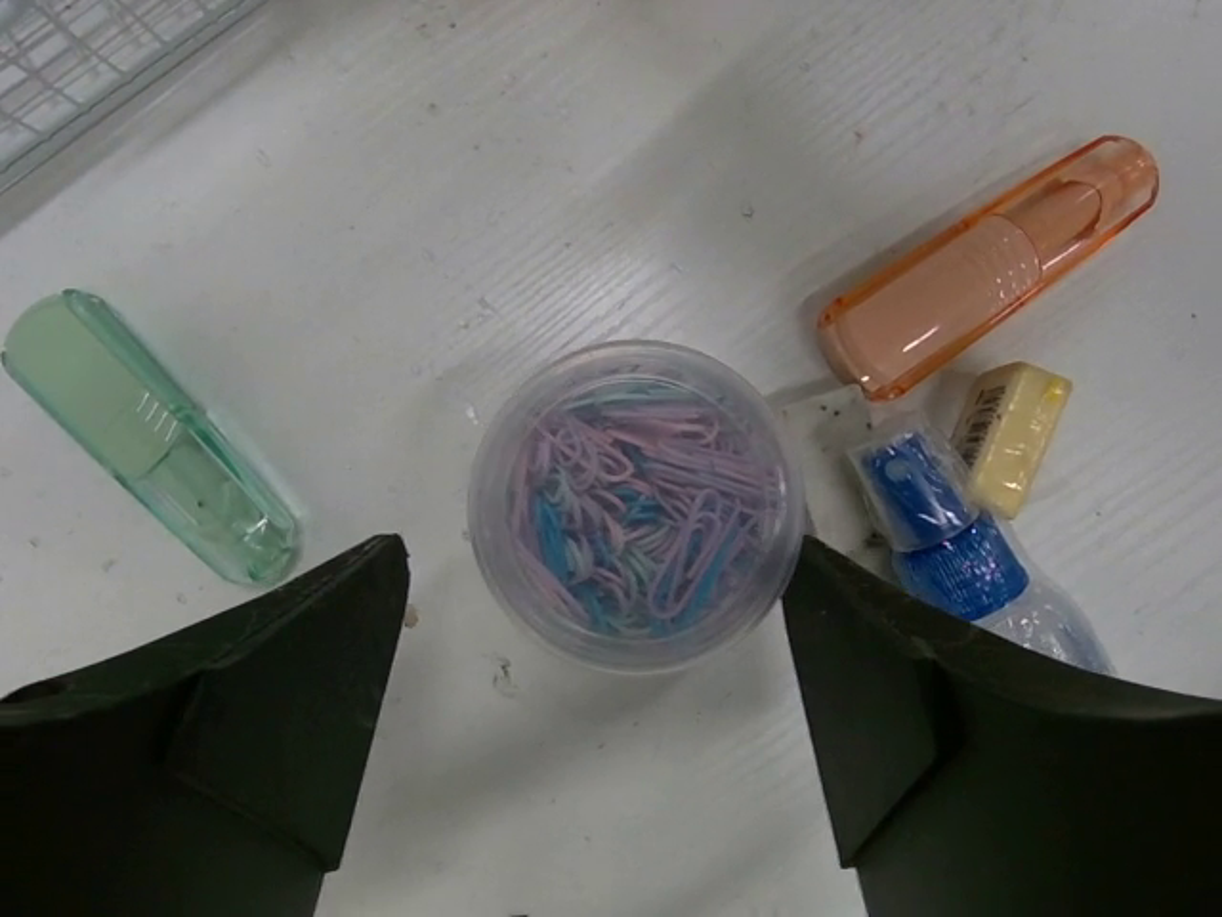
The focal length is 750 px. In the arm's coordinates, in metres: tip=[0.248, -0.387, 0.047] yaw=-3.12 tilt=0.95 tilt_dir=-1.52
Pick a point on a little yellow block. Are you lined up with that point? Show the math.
Little yellow block: pixel (1012, 436)
Spot straight below the gripper: (587, 550)
Error right in the image ~ 0.090 m
Error up in the image ~ 0.023 m
Image right, in the arm's axes = (cos(yaw), sin(yaw)) = (cos(-3.12), sin(-3.12)) = (-1.000, -0.022)
Image up, in the arm's axes = (-sin(yaw), cos(yaw)) = (0.022, -1.000)
Move = error right * image right + error up * image up = 0.090 * (-1.000, -0.022) + 0.023 * (0.022, -1.000) = (-0.089, -0.025) m
Target = tip + move = (0.248, -0.387) + (-0.089, -0.025) = (0.159, -0.412) m
Distance to move = sqrt((-0.089)**2 + (-0.025)**2) = 0.092 m
Lined up (within 0.02 m)? 0.092 >= 0.02, so no
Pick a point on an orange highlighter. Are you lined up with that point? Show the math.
Orange highlighter: pixel (991, 266)
Spot straight below the gripper: (587, 550)
Error right in the image ~ 0.089 m
Error up in the image ~ 0.062 m
Image right, in the arm's axes = (cos(yaw), sin(yaw)) = (cos(-3.12), sin(-3.12)) = (-1.000, -0.022)
Image up, in the arm's axes = (-sin(yaw), cos(yaw)) = (0.022, -1.000)
Move = error right * image right + error up * image up = 0.089 * (-1.000, -0.022) + 0.062 * (0.022, -1.000) = (-0.088, -0.064) m
Target = tip + move = (0.248, -0.387) + (-0.088, -0.064) = (0.160, -0.451) m
Distance to move = sqrt((-0.088)**2 + (-0.064)**2) = 0.109 m
Lined up (within 0.02 m)? 0.109 >= 0.02, so no
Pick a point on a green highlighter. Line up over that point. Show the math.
Green highlighter: pixel (155, 463)
Spot straight below the gripper: (587, 550)
Error right in the image ~ -0.105 m
Error up in the image ~ 0.020 m
Image right, in the arm's axes = (cos(yaw), sin(yaw)) = (cos(-3.12), sin(-3.12)) = (-1.000, -0.022)
Image up, in the arm's axes = (-sin(yaw), cos(yaw)) = (0.022, -1.000)
Move = error right * image right + error up * image up = -0.105 * (-1.000, -0.022) + 0.020 * (0.022, -1.000) = (0.105, -0.018) m
Target = tip + move = (0.248, -0.387) + (0.105, -0.018) = (0.353, -0.405) m
Distance to move = sqrt(0.105**2 + (-0.018)**2) = 0.107 m
Lined up before moving (within 0.02 m)? 0.107 >= 0.02, so no
